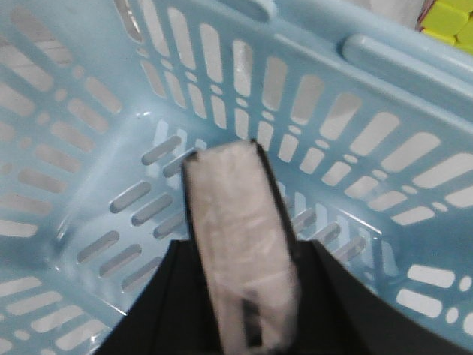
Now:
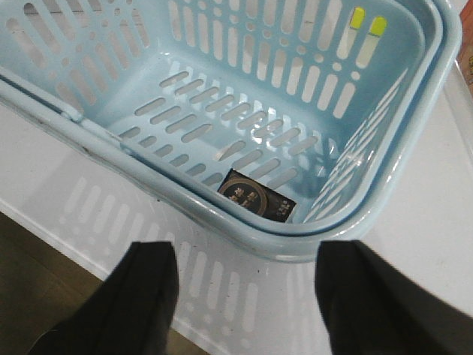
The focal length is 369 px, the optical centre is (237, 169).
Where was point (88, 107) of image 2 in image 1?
[41, 221]
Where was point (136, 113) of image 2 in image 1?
[111, 209]
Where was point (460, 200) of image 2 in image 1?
out of view
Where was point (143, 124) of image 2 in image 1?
[122, 227]
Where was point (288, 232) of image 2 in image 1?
out of view
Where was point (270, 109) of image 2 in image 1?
[297, 195]
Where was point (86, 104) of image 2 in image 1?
[38, 218]
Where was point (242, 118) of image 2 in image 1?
hidden
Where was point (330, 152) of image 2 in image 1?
[384, 264]
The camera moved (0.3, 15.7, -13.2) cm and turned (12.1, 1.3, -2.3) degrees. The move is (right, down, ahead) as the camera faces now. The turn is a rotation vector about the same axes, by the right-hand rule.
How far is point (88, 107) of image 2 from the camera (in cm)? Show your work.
In image 1: (41, 221)
Lens distortion: small
Without the rotation = (41, 221) rotated by (-12.1, -1.3, 2.3) degrees = (16, 297)
Disparity in y = 297 - 107 = 190 px
Pixels from centre = 297 - 169 = 128 px
Depth = (focal length · move down - pixels from centre · move ahead) / disparity = (369 · 15.7 - 128 · (-13.2)) / 190 = (5793.3 - (-1689.6)) / 190 = 7482.9 / 190 = 39.4 cm
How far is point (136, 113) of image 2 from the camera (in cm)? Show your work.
In image 1: (111, 209)
Lens distortion: small
Without the rotation = (111, 209) rotated by (-12.1, -1.3, 2.3) degrees = (92, 286)
Disparity in y = 286 - 113 = 173 px
Pixels from centre = 286 - 169 = 117 px
Depth = (focal length · move down - pixels from centre · move ahead) / disparity = (369 · 15.7 - 117 · (-13.2)) / 173 = (5793.3 - (-1544.4)) / 173 = 7337.7 / 173 = 42.4 cm
